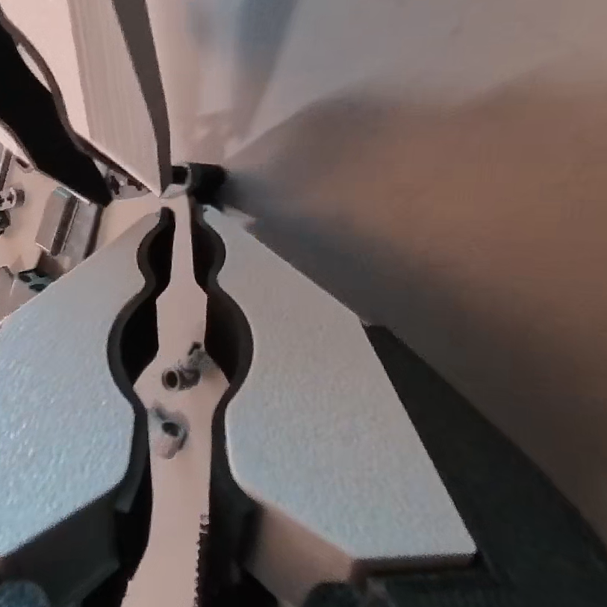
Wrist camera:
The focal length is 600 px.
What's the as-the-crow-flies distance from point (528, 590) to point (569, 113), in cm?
8.1

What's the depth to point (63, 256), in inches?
7.6

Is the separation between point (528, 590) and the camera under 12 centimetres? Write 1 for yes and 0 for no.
1

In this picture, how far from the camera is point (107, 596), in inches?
7.6

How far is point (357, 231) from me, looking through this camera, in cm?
13.8

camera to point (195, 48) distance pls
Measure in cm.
15.8

